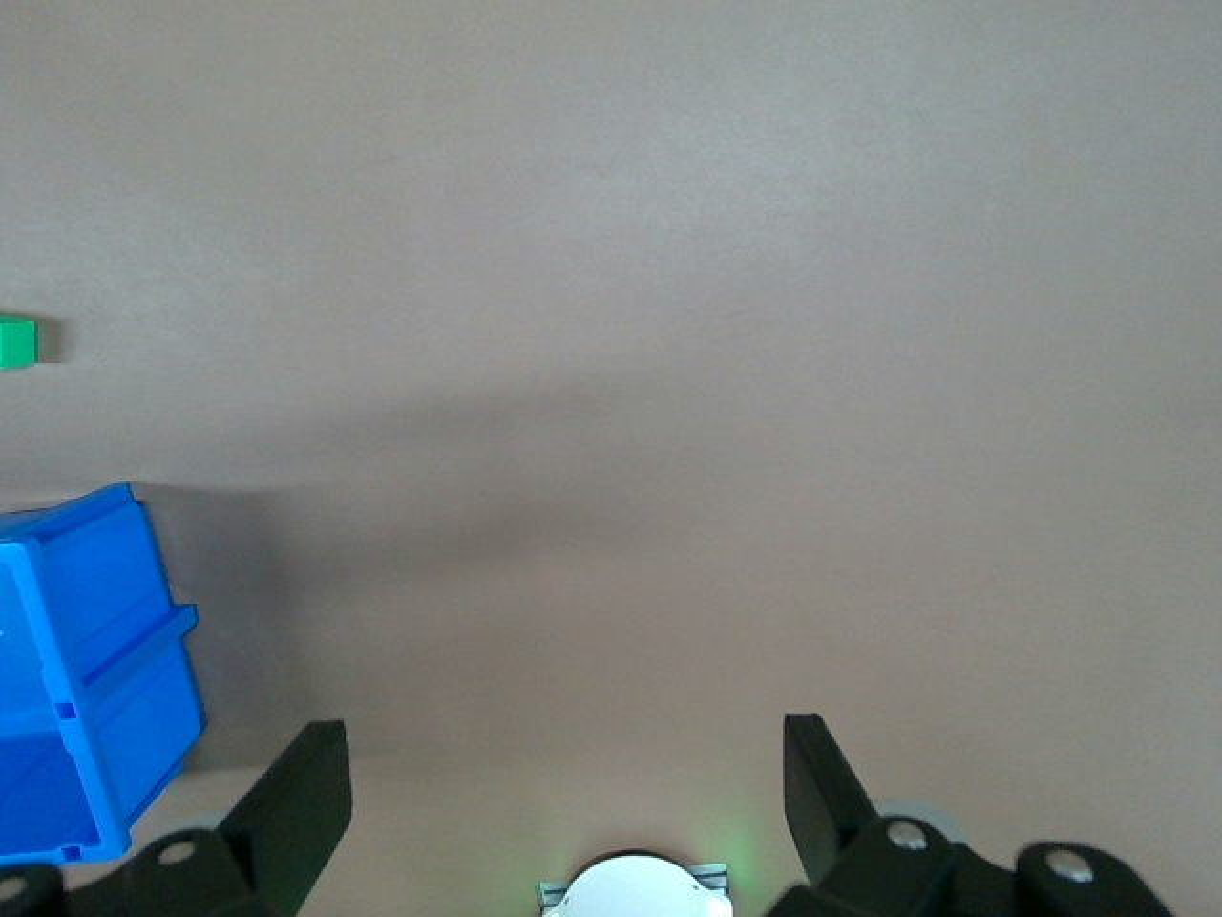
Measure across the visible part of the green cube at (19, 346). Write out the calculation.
Actual size ≈ 3.8 cm
Opposite edges: (19, 318), (19, 367)
Apparent size = 367 - 318 = 49 px
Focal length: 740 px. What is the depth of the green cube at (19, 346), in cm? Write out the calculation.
Depth = focal length · actual size / apparent size = 740 · 3.8 / 49 = 57.4 cm
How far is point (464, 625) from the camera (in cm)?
64.9
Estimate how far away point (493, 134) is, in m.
0.544
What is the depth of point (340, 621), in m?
0.651
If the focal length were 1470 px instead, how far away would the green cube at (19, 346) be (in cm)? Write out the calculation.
Depth = focal length · actual size / apparent size = 1470 · 3.8 / 49 = 114.0 cm
